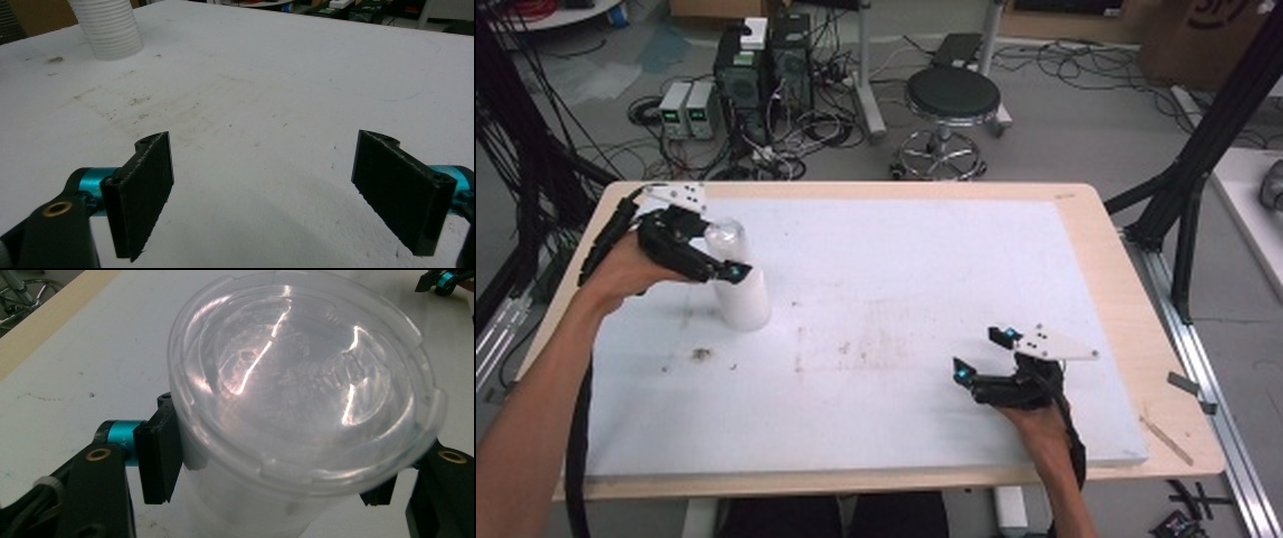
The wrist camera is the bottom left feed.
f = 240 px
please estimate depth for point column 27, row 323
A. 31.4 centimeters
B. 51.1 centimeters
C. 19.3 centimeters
A
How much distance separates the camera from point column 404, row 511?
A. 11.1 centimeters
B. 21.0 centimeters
B
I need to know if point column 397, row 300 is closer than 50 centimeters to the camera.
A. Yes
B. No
A
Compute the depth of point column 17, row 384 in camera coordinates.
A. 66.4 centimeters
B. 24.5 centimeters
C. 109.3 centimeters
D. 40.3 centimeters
B
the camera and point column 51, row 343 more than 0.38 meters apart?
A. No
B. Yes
A
